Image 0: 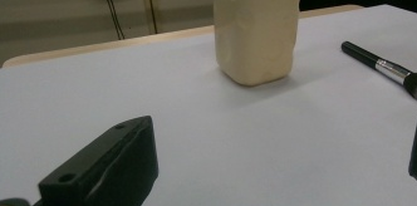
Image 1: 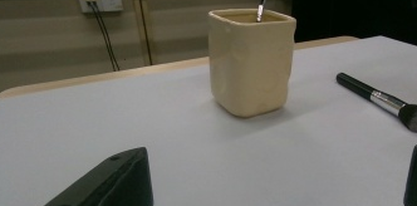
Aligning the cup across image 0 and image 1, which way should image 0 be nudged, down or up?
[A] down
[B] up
A
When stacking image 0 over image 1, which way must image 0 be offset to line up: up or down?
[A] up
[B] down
B
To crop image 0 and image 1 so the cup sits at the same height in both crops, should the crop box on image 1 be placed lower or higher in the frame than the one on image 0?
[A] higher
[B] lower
B
